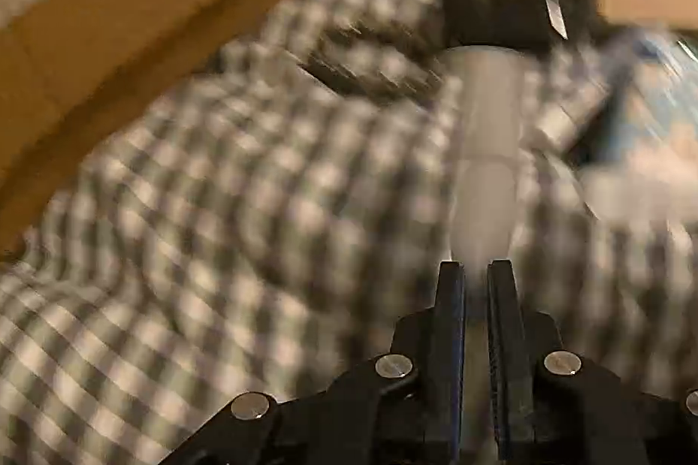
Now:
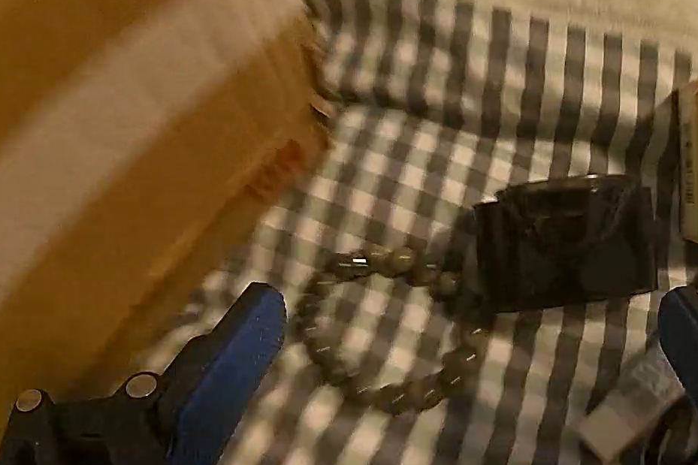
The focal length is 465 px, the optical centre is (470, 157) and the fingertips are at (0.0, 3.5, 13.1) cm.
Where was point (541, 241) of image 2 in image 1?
out of view
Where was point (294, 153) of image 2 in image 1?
out of view
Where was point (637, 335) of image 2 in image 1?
[563, 78]
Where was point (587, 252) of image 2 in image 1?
[519, 1]
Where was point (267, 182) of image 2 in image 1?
out of view
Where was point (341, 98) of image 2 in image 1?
out of view
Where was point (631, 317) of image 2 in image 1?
[555, 64]
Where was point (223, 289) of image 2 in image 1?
[245, 51]
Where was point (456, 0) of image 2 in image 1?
out of view
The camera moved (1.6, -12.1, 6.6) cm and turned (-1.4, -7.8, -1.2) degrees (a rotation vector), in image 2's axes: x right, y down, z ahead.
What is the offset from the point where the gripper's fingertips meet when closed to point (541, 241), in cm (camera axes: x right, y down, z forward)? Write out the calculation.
Match in image 1: out of view, so can't triangulate
Estimated depth ≈ 16.8 cm
Right of the camera = (x - centre x) · depth / focal length = (541 - 470) · 16.8 / 465 = 2.6 cm
Down from the camera = (y - centre y) · depth / focal length = (241 - 157) · 16.8 / 465 = 3.0 cm
From the fingertips = (right, down, depth) - fingertips = (2.6, 3.0, 16.8) - (0.0, 3.5, 13.1) = (2.6, -0.5, 3.7) cm
Between the fingers? no
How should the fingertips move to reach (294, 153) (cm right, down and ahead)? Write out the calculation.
Match in image 1: out of view, so can't triangulate
Estimated depth ≈ 17.6 cm
Right of the camera ≈ -7.0 cm
Down from the camera ≈ -0.1 cm
From the fingertips = (right, down, depth) - fingertips = (-7.0, -0.1, 17.6) - (0.0, 3.5, 13.1) = (-7.0, -3.6, 4.5) cm
Between the fingers? no
